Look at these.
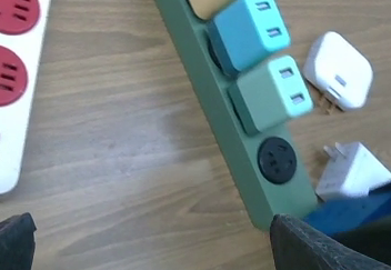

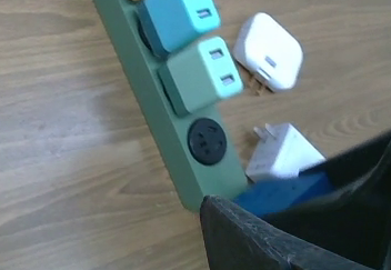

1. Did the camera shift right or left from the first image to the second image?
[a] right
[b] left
[a]
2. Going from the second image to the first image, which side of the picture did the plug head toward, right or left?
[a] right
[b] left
[a]
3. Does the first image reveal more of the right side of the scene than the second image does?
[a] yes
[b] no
[b]
